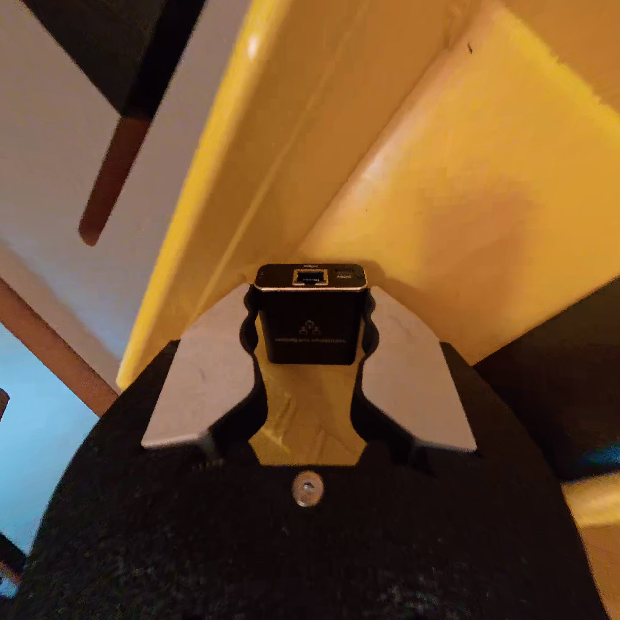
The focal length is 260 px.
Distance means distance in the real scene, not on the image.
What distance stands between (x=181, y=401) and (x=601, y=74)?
7.38 inches

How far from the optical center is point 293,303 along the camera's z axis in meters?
0.126

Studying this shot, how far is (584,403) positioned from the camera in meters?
0.140

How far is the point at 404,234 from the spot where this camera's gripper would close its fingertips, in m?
0.064

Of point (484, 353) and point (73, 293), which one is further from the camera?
point (73, 293)

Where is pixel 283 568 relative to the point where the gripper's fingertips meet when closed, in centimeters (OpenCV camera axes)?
(-0.4, 5.0, -10.3)

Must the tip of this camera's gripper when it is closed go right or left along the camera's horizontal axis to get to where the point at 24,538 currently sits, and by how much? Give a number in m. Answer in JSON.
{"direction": "left", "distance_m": 0.881}

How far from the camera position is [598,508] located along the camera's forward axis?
132mm

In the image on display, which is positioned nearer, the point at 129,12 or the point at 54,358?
the point at 129,12

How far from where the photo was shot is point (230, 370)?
0.257 ft

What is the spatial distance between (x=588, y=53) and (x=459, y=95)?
4.2 cm

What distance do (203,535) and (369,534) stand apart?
0.028 meters

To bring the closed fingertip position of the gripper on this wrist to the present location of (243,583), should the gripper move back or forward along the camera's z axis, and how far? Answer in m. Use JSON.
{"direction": "back", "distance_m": 0.104}

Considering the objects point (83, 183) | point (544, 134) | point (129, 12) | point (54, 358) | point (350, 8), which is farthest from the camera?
point (54, 358)

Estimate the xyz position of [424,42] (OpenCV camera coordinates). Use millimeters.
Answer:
(43, -100, 97)

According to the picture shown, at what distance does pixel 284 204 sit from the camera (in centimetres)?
11.1

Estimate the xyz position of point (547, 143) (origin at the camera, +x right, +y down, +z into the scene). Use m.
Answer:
(0.106, -0.074, 0.116)

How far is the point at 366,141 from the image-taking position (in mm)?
124

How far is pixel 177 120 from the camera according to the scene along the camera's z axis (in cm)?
16.5

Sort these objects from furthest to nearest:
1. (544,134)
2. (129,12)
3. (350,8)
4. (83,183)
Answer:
(83,183), (129,12), (544,134), (350,8)

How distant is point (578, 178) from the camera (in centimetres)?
11.8

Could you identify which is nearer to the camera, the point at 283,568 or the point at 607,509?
the point at 283,568

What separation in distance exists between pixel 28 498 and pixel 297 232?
89.5 centimetres

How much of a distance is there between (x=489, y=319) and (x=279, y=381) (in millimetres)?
145

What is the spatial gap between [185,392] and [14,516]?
115.4 cm

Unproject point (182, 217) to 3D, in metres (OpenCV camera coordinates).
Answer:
(-0.038, -0.028, 0.079)

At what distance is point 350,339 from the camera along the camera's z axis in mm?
139
